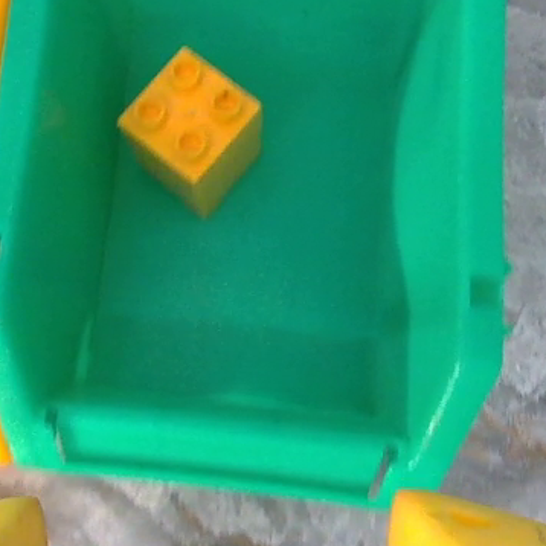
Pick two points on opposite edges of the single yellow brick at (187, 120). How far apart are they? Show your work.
Physical size ≈ 4.5 cm
Opposite edges: (148, 85), (245, 172)
Size in pixels = √((245 − 148)² + (172 − 85)²) = 130 px
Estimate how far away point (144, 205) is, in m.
0.22
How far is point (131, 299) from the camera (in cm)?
21.1
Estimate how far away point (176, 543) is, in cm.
20.2
